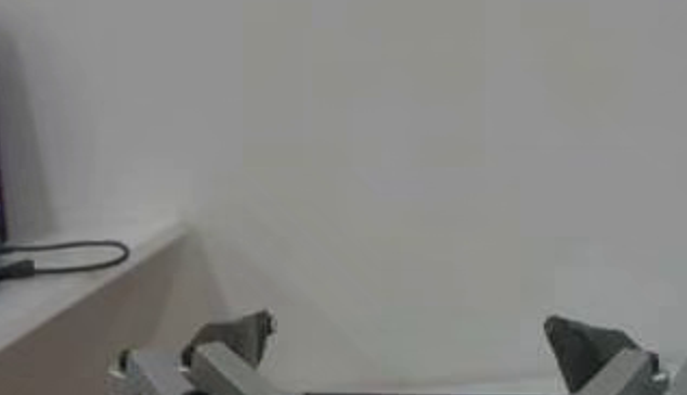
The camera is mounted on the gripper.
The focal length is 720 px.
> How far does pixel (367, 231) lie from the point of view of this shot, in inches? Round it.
28 inches
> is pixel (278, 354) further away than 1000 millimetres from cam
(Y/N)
N
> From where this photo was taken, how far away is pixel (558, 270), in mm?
677 millimetres
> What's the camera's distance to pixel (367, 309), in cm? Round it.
72 centimetres
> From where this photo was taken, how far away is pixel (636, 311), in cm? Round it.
67 centimetres
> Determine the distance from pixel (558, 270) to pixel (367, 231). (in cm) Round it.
19 centimetres
